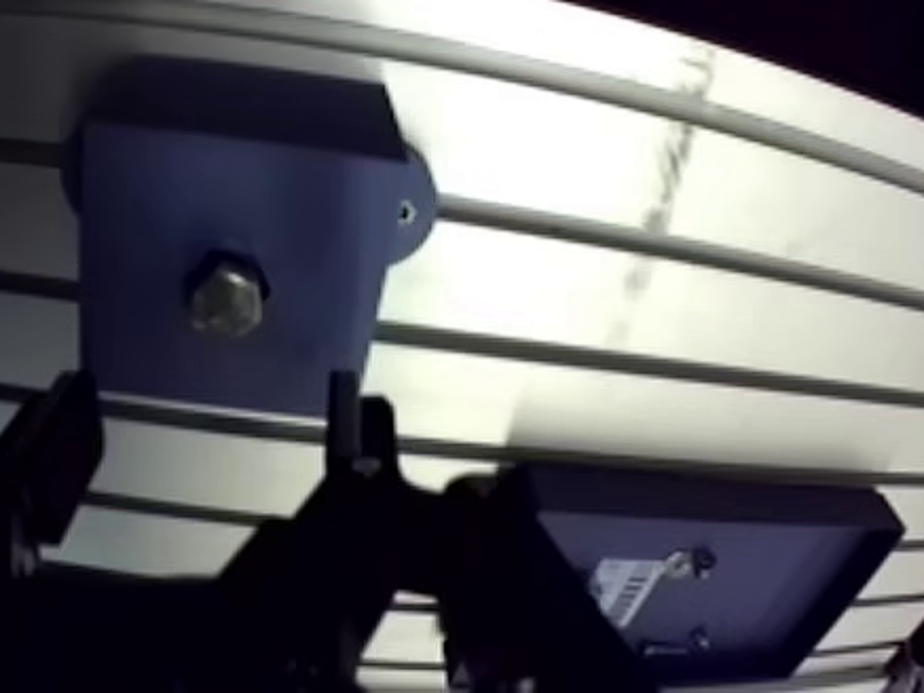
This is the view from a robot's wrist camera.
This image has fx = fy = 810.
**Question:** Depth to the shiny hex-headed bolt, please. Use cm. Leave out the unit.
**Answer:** 18.4

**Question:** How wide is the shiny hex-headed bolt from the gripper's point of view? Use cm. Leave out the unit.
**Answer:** 1.8

